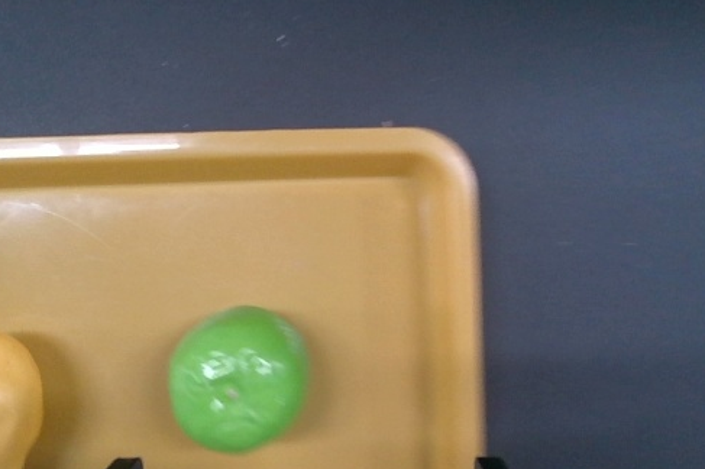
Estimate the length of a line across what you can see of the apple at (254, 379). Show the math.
Real size ≈ 7.2 cm
Endpoints: (168, 379), (309, 379)
Size in pixels = 309 − 168 = 141 px
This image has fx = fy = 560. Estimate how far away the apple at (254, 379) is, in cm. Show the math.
Depth = focal length × real size / size in pixels = 560 × 7.2 / 141 = 28.6 cm
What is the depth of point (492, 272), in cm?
35.2
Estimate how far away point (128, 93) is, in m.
0.327
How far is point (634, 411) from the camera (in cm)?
36.5
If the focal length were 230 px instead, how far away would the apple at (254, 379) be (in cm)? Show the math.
Depth = focal length × real size / size in pixels = 230 × 7.2 / 141 = 11.7 cm
